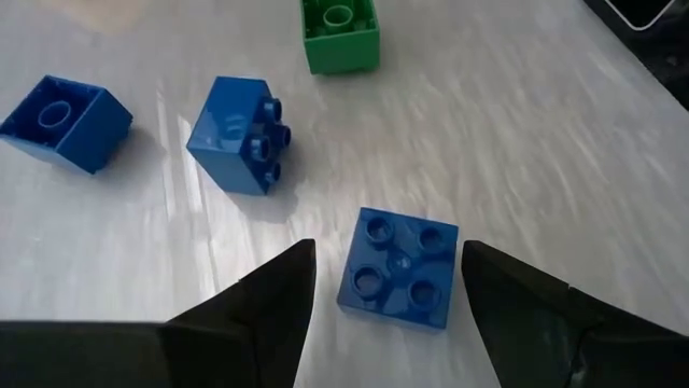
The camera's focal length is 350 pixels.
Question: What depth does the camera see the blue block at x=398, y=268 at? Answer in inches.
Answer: Estimated at 4.2 in.

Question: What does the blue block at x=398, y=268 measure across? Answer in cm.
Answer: My estimate is 3.2 cm.

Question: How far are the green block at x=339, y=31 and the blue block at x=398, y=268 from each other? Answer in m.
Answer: I get 0.105 m.

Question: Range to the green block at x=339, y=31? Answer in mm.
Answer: It's roughly 150 mm from the lens.

